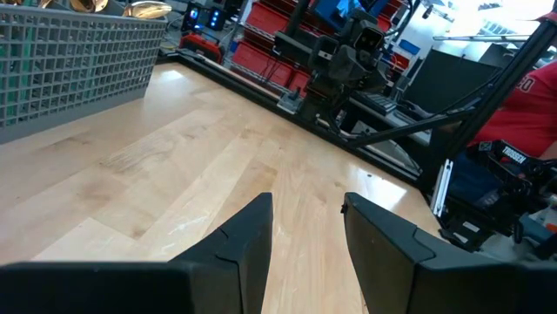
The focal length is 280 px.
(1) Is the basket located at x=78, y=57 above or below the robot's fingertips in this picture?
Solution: above
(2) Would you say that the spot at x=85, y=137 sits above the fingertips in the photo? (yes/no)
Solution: yes
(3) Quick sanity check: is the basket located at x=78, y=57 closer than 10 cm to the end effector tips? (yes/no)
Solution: no
